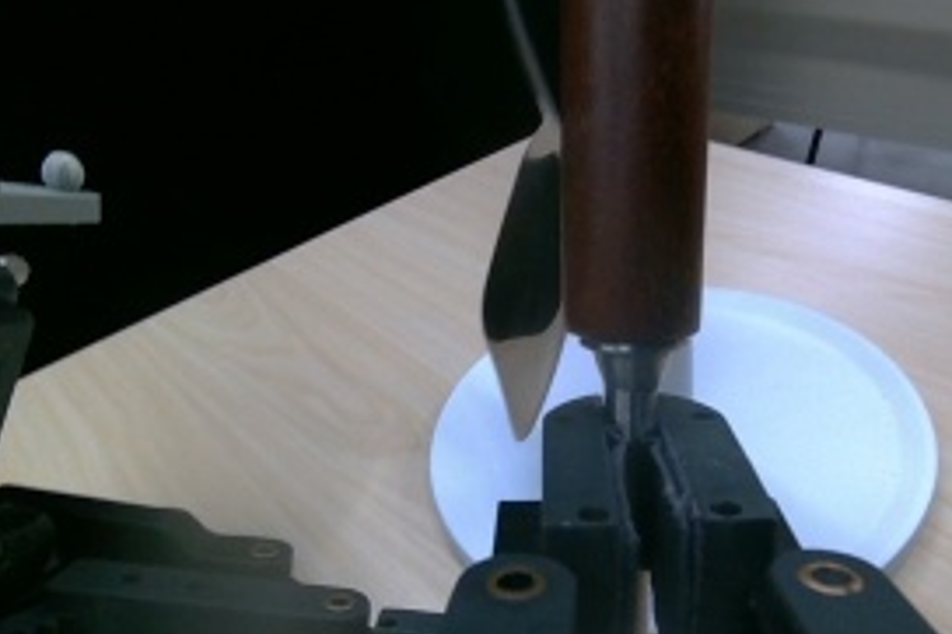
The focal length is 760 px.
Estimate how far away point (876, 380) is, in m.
0.33
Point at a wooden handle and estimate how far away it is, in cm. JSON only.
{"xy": [635, 36], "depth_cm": 8.7}
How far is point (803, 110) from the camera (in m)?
1.53
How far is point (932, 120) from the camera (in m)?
1.37
